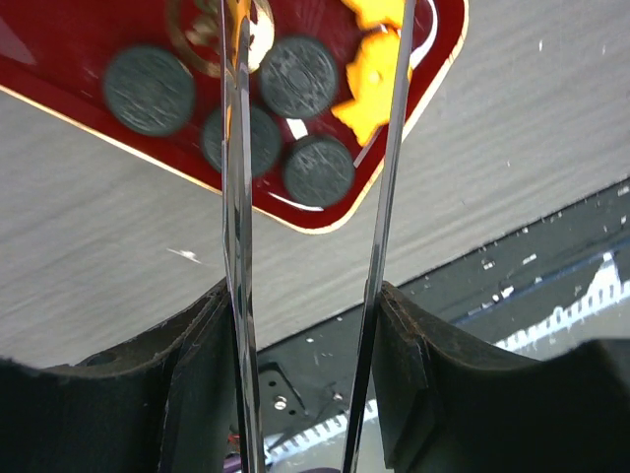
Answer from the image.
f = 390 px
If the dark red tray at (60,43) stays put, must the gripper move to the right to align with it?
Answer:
No.
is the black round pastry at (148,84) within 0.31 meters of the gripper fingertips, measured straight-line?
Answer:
Yes.
